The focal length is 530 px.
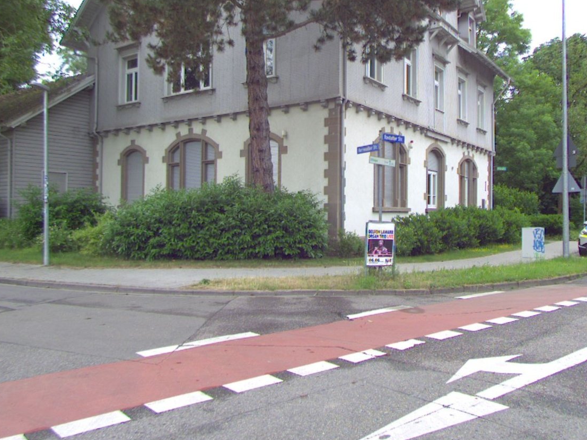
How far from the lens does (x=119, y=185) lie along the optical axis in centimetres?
2285

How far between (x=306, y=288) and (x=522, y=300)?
3.79 m

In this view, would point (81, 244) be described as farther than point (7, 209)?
No

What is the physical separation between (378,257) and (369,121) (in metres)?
8.05

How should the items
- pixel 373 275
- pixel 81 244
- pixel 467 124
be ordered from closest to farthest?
pixel 373 275, pixel 81 244, pixel 467 124

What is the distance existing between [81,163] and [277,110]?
10.8 m

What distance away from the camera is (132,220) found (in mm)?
13962

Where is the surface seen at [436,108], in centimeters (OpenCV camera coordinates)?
(611, -459, 2226)

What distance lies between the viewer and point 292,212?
1398cm

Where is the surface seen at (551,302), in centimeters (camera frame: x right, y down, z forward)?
(423, 130, 860)

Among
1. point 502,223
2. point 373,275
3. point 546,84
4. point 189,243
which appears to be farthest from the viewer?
point 546,84

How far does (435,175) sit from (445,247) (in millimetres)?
6571

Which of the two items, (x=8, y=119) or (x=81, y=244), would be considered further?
(x=8, y=119)

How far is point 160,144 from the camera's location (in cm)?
2117

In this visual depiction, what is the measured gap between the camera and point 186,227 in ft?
44.2

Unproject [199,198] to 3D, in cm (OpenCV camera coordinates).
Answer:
(-240, -55, 1352)

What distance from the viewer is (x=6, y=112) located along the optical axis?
2310 cm

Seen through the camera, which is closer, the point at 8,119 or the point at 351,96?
the point at 351,96

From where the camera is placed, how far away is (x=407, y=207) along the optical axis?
65.9ft

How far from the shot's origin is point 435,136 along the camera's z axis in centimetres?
2258

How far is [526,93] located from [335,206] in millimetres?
39021

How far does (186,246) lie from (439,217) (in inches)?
344

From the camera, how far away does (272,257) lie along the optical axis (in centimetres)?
1396
